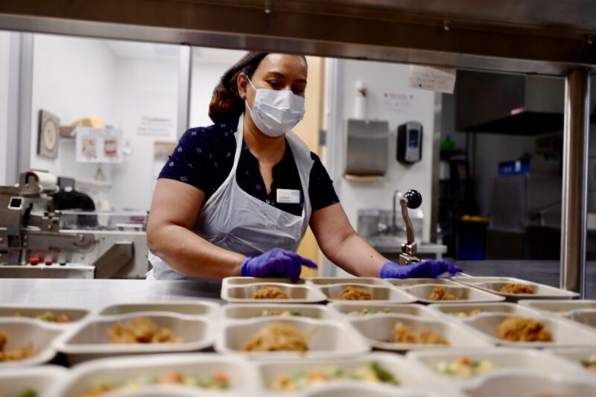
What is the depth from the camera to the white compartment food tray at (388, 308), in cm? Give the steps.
Edges: (333, 310), (428, 310)
True size parallel to the image plane ≈ 24.6 cm
Size in pixels = 428 - 333 = 95 px
Focal length ≈ 430 px
Distance from the camera = focal length · true size / size in pixels = 430 · 24.6 / 95 = 111.3 cm
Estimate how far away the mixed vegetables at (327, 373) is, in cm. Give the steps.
Edges: (271, 385), (396, 377)
True size parallel to the image plane ≈ 20.9 cm
Size in pixels = √((396 - 271)² + (385 - 377)²) = 125 px
Distance from the camera = focal length · true size / size in pixels = 430 · 20.9 / 125 = 71.9 cm
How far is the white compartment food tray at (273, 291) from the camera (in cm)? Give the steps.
Edges: (220, 295), (326, 296)
True size parallel to the image plane ≈ 31.7 cm
Size in pixels = √((326 - 220)² + (296 - 295)²) = 106 px
Distance from the camera = focal length · true size / size in pixels = 430 · 31.7 / 106 = 128.6 cm
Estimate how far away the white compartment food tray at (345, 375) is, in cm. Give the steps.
Edges: (263, 390), (454, 390)
True size parallel to the image plane ≈ 31.7 cm
Size in pixels = 454 - 263 = 191 px
Distance from the camera = focal length · true size / size in pixels = 430 · 31.7 / 191 = 71.4 cm
